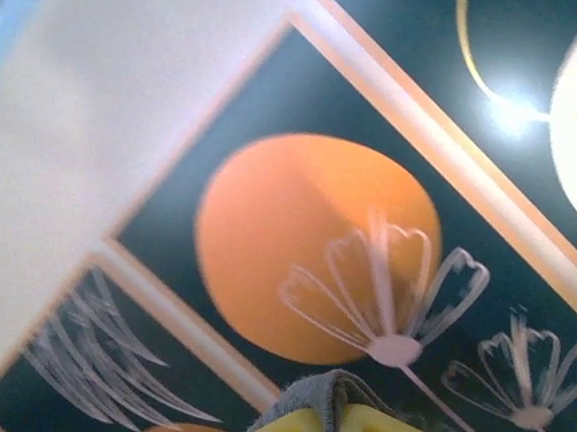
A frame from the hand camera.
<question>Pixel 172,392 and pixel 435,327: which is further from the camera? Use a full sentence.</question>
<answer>Between pixel 172,392 and pixel 435,327, the greater distance from the camera belongs to pixel 172,392.</answer>
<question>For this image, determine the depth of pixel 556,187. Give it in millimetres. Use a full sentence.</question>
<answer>Pixel 556,187 sits 491 millimeters from the camera.</answer>
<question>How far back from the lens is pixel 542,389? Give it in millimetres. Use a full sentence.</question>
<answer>The distance between the lens and pixel 542,389 is 545 millimeters.</answer>
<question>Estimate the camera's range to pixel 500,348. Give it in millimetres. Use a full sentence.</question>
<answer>The distance between the lens and pixel 500,348 is 544 millimeters.</answer>
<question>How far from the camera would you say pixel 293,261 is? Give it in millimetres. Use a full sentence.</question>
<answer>The estimated depth of pixel 293,261 from the camera is 570 millimeters.</answer>
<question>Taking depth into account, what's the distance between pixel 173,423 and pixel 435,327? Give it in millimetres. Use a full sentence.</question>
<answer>The actual distance between pixel 173,423 and pixel 435,327 is close to 353 millimeters.</answer>
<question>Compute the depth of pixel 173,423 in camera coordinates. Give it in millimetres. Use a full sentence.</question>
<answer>The camera depth at pixel 173,423 is 664 millimeters.</answer>
